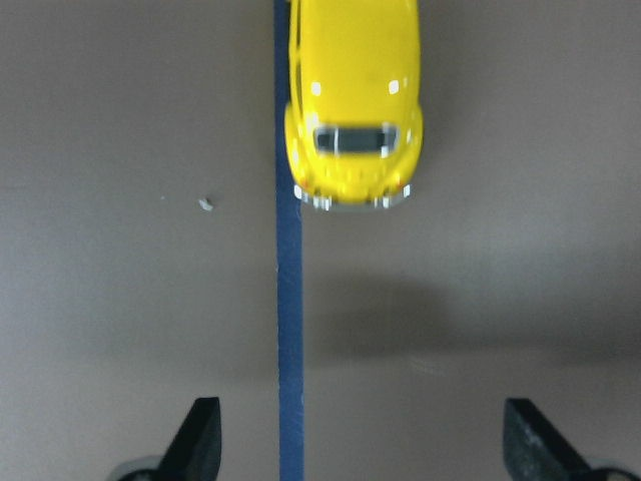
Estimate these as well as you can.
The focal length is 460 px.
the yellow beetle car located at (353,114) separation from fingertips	98 mm
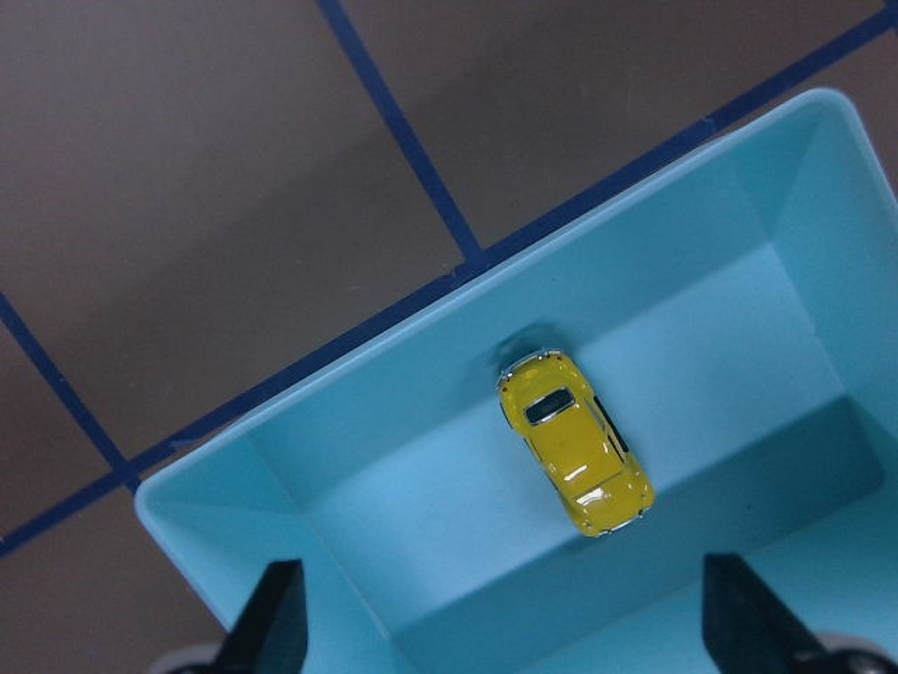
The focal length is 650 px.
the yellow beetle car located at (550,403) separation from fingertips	173 mm
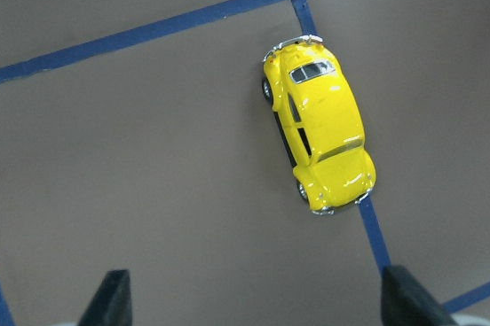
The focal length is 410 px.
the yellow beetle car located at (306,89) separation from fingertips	117 mm
